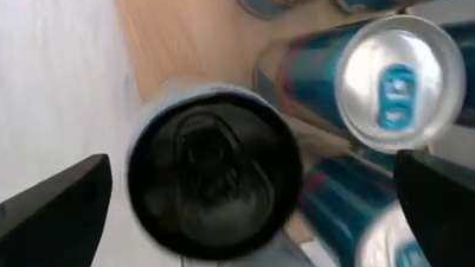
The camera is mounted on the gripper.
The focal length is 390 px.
(1) Say how far the tool tip is from the black lid seen at 214,173. In m, please. Number only.
Solution: 0.016
